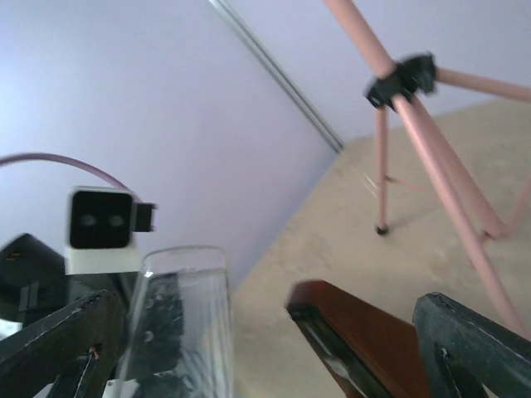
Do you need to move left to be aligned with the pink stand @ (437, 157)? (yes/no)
no
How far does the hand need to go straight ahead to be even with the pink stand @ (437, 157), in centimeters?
19.0 cm
